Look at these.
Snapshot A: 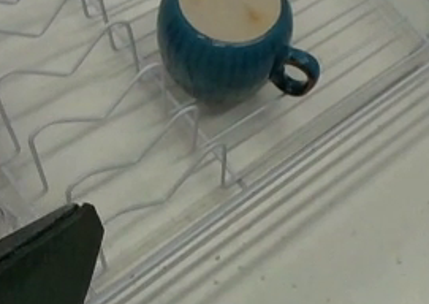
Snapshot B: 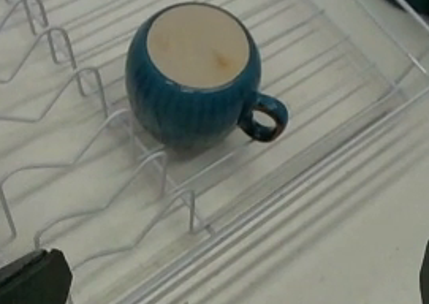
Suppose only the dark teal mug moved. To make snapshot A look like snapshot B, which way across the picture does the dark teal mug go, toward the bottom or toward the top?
Toward the bottom.

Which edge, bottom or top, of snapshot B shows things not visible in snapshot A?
Top.

